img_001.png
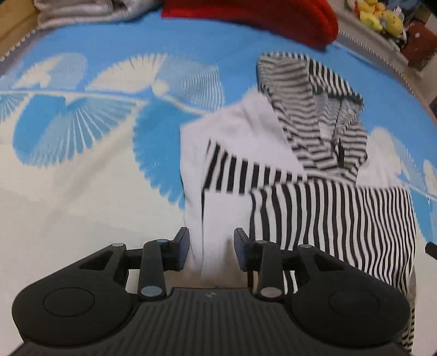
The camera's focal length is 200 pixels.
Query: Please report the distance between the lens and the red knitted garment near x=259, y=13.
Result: Close to 43.8 cm.
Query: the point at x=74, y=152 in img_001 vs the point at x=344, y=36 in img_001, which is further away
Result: Farther: the point at x=344, y=36 in img_001
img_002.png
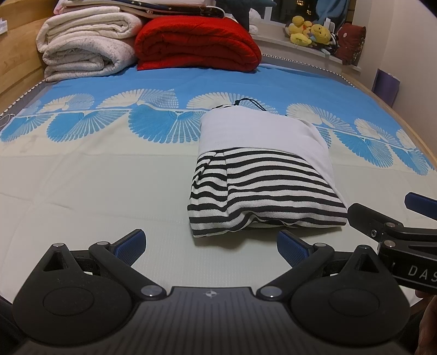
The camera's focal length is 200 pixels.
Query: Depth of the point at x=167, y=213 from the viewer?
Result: I'd say 30.8 cm.
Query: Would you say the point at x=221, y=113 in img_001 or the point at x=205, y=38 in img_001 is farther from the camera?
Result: The farther one is the point at x=205, y=38 in img_001.
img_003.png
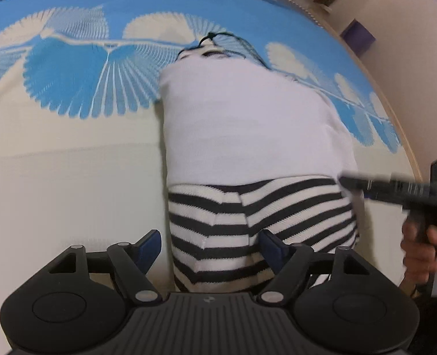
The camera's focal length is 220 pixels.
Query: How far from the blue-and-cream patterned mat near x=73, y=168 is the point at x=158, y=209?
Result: About 10.0 cm.
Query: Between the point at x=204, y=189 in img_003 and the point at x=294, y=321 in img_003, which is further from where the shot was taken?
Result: The point at x=204, y=189 in img_003.
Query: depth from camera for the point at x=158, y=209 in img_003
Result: Looks like 20.8 cm.
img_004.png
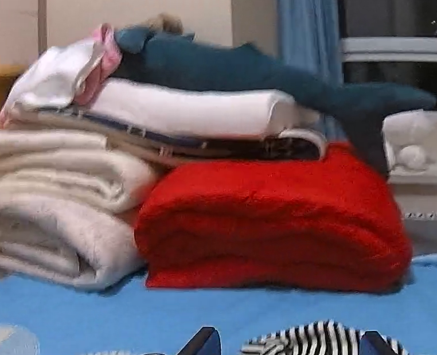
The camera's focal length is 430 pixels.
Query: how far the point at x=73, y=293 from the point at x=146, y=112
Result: Looks like 46.2 cm.
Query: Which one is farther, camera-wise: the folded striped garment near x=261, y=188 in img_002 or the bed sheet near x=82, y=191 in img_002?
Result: I'd go with the bed sheet.
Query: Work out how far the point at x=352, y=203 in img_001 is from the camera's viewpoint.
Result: It's about 25.3 cm away.
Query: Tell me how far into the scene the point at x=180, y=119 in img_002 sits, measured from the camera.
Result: Around 50.8 cm.
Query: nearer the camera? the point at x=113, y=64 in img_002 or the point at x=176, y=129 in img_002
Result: The point at x=176, y=129 in img_002 is nearer.
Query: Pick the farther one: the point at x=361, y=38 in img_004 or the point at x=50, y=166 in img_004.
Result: The point at x=361, y=38 in img_004 is farther.
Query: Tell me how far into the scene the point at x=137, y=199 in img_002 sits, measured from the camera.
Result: 32.3 cm, roughly.
